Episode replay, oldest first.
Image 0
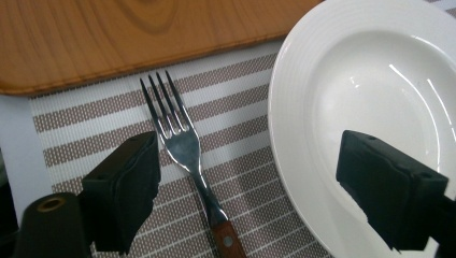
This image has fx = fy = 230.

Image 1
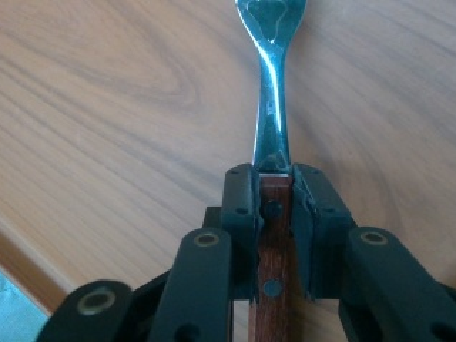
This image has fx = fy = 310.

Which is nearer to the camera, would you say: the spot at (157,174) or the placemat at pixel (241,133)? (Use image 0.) the spot at (157,174)
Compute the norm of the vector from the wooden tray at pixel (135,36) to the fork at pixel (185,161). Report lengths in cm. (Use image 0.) roughly 9.6 cm
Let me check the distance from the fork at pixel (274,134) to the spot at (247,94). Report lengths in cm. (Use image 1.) roughly 3.5 cm
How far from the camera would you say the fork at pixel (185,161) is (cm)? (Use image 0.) roughly 15.8 cm
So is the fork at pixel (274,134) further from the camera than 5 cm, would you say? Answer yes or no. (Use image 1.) yes
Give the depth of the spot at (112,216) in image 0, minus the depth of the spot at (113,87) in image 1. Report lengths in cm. -7.7 cm
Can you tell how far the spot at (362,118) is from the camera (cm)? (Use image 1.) roughly 10.9 cm
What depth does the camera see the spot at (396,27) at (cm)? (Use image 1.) roughly 10.4 cm
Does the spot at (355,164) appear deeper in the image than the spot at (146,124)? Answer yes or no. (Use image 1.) no
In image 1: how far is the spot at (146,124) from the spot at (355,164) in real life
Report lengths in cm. roughly 8.9 cm
